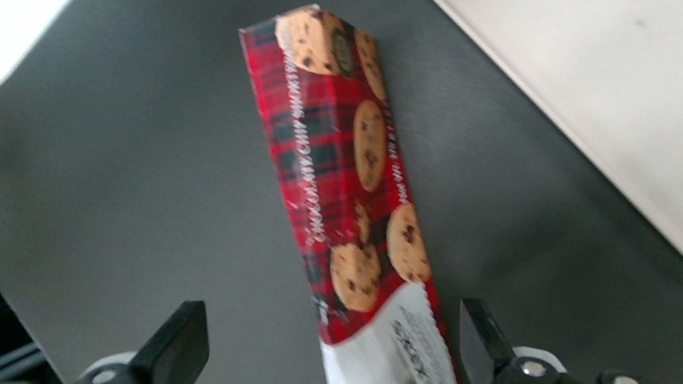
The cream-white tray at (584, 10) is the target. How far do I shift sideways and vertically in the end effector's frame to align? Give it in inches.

Shift 5.3 in to the right and 4.8 in up.

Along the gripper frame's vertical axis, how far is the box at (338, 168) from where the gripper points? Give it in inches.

The TCP, moving up or down in the end effector's frame to center on the box at (338, 168), needs to go 1.7 in up.

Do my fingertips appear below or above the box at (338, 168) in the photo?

In the photo, the fingertips are below the box at (338, 168).

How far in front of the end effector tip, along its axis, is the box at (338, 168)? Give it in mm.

About 40 mm along the axis.

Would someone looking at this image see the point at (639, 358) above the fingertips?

No.

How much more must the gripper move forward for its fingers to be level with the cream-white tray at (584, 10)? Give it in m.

The cream-white tray at (584, 10) is 0.093 m ahead.

